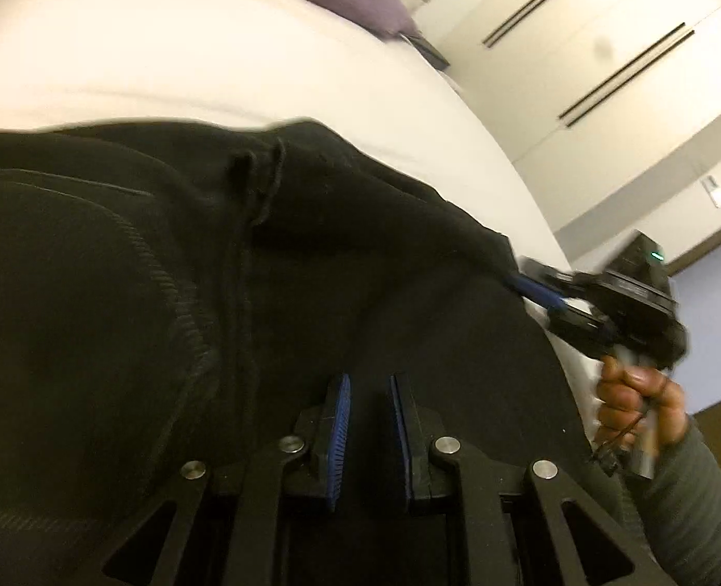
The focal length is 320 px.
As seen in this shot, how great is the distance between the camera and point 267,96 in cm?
27.2

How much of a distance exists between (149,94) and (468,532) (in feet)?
1.059

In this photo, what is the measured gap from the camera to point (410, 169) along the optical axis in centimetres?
36.3

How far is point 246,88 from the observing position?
258 mm

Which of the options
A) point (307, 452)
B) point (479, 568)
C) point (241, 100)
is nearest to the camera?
point (479, 568)

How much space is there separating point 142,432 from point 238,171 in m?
0.126

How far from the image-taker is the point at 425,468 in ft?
0.240

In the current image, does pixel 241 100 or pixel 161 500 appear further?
pixel 241 100

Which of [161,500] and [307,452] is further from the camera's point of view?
[307,452]

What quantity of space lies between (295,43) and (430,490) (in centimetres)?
56.6

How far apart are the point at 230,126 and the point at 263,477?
25.2 cm

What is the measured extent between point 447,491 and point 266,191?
0.142m

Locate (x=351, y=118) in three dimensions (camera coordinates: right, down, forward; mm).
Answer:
(-12, -212, 347)

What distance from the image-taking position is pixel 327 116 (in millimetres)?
314

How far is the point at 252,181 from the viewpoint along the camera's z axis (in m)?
0.141

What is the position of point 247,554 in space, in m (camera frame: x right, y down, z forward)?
(-0.022, 0.048, 0.042)

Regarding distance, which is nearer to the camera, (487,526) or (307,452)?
(487,526)

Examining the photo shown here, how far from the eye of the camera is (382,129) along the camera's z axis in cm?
38.0

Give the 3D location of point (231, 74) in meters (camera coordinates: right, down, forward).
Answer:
(-0.137, -0.229, 0.256)

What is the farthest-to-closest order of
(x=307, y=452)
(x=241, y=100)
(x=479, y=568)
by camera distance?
(x=241, y=100) > (x=307, y=452) > (x=479, y=568)

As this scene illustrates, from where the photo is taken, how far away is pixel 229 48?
28.0 centimetres

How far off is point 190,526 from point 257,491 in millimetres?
20

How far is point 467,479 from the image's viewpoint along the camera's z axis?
0.064 m
